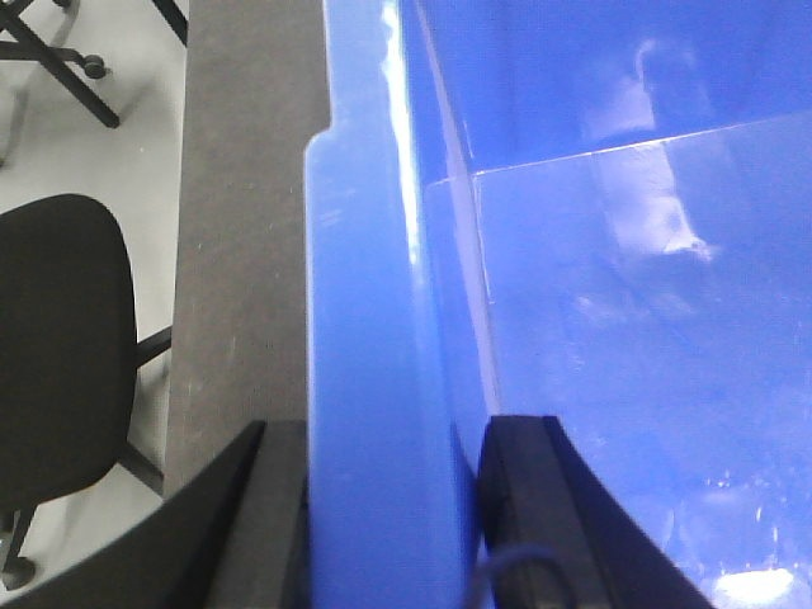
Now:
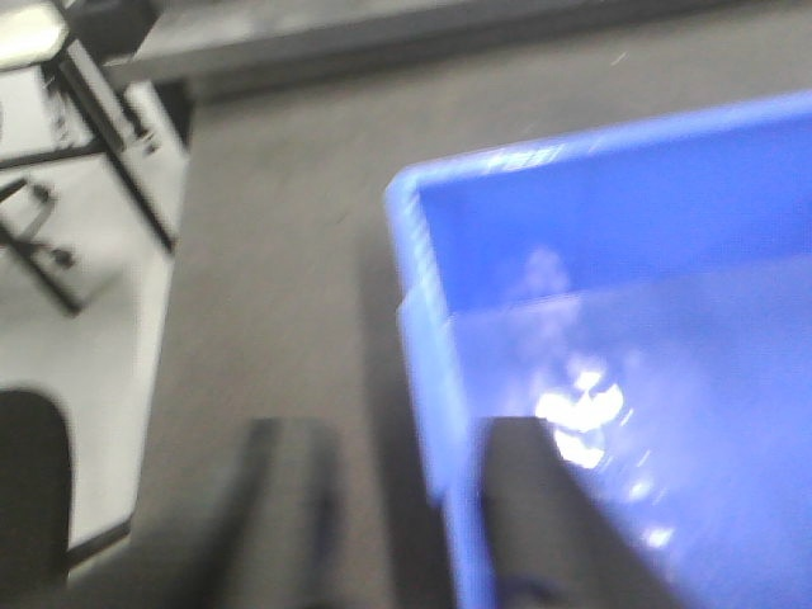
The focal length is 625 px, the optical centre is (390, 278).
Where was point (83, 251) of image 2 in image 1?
[113, 59]
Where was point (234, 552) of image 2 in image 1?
on the gripper
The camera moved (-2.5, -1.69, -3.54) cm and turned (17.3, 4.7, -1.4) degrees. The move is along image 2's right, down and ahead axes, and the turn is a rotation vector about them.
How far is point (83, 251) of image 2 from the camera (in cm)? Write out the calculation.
Same point in image 1: (113, 59)
Lens distortion: small
Without the rotation = (113, 59) rotated by (-17.3, -4.7, 1.4) degrees = (71, 245)
Shift in x = 71 − 83 = -12 px
Pixels from centre = 71 − 390 = -319 px
Depth = (focal length × move right − pixels from centre × move ahead) ÷ shift = (625 × (-2.5) − (-319) × (-3.54)) ÷ (-12) = (-1562.5 − 1129.26) ÷ (-12) = -2691.76 ÷ (-12) = 224.3 cm
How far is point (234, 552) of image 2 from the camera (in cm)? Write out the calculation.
Same point in image 1: it moves with the camera, so can't triangulate
Depth ≈ 7.6 cm
